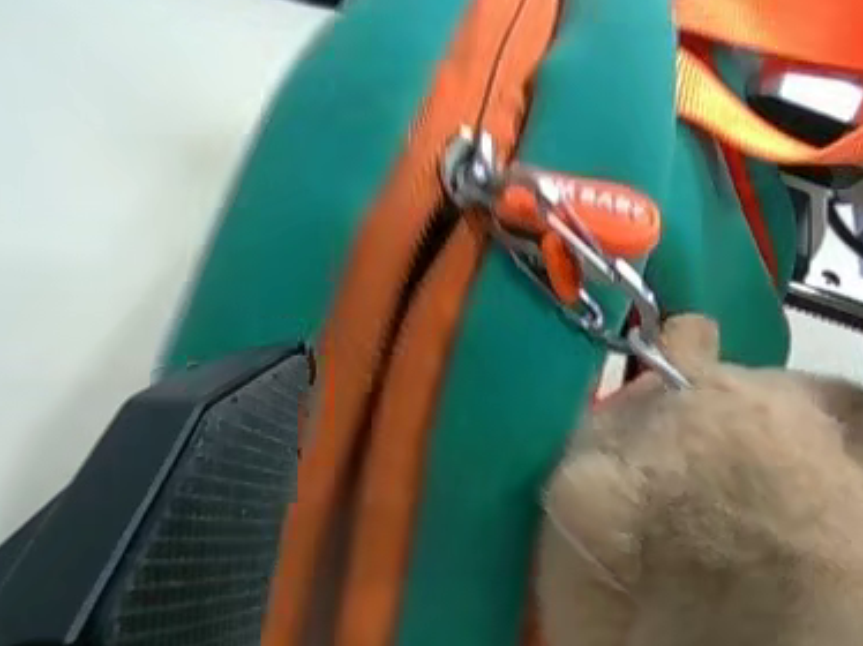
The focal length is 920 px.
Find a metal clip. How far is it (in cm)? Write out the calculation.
Position in the image: (476, 181)
Edge pixels: (543, 290), (594, 240)
Span in the image = sqrt((594 - 543)^2 + (290 - 240)^2) = 71 px
Actual span: about 1.0 cm
Depth = focal length * actual span / span in the image = 920 * 1.0 / 71 = 13.0 cm
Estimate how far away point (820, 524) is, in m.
0.12
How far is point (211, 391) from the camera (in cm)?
7.7
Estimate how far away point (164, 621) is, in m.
0.07
